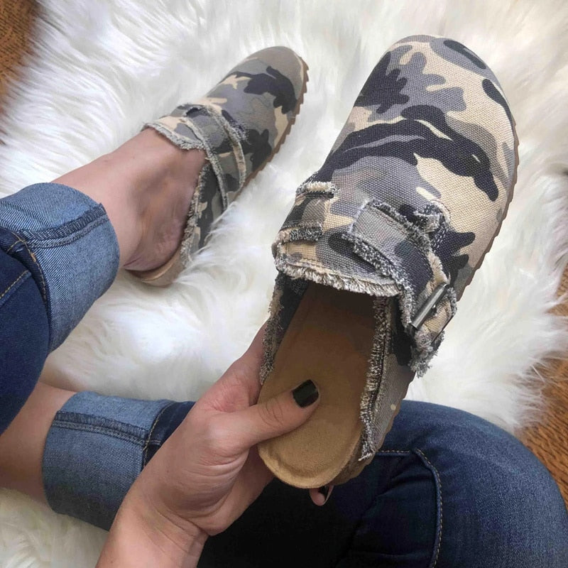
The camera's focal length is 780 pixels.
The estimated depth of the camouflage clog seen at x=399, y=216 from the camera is 41.7 centimeters.
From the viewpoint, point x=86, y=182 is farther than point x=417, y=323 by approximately 8.6 centimeters.
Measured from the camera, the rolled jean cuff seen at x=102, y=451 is 47.2 centimeters away.
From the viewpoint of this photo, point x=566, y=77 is 56.7 centimeters away.
